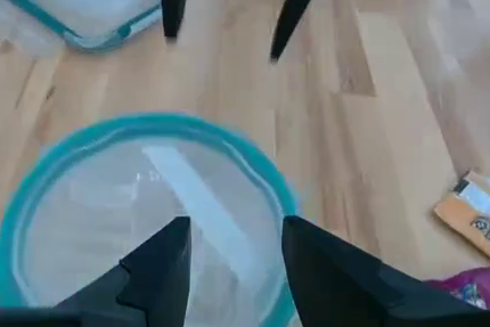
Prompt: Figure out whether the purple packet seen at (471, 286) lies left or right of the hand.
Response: Right

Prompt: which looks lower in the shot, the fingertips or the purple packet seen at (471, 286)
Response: The purple packet seen at (471, 286)

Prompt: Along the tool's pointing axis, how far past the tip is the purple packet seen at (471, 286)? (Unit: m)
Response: ~0.076m

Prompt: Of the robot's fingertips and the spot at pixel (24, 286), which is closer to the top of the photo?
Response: The robot's fingertips

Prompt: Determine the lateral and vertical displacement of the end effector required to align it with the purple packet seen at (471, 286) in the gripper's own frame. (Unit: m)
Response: Right: 0.139m, down: 0.076m

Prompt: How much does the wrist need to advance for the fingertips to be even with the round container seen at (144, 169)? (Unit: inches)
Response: ~2.4in

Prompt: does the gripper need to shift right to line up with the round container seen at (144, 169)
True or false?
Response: False

